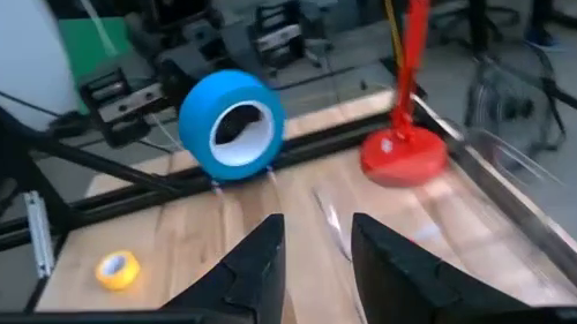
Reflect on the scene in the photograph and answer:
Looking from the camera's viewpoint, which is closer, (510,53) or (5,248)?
(5,248)

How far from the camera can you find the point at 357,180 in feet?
2.163

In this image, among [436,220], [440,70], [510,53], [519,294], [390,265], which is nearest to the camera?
[390,265]

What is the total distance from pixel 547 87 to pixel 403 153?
1.451 metres

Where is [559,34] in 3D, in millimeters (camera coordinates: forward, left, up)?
(2874, -2102, 995)

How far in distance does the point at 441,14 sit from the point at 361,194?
352.8cm

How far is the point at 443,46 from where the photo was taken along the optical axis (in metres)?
3.103

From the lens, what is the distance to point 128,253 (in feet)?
2.000

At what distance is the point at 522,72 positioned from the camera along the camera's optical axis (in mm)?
1624

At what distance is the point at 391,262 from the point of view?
7.4 cm

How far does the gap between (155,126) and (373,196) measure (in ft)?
1.376

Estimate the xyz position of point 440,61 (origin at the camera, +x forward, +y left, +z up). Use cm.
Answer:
(291.5, -118.9, 78.6)

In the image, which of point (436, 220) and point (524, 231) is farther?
point (436, 220)

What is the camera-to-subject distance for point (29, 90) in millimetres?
3117

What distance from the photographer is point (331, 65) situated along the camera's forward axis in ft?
11.072

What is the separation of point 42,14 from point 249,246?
378.7cm

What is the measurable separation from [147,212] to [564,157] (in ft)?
6.374

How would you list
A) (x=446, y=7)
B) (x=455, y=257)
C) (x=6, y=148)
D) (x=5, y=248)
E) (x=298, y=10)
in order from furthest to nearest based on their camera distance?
1. (x=446, y=7)
2. (x=5, y=248)
3. (x=6, y=148)
4. (x=455, y=257)
5. (x=298, y=10)

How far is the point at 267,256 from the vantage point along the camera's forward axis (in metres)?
0.077

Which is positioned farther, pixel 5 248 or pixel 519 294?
pixel 5 248

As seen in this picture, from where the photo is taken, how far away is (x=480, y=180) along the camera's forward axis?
22.77 inches

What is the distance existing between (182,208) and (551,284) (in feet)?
1.916

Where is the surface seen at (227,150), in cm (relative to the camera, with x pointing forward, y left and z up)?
(23.0, 3.7, 0.7)
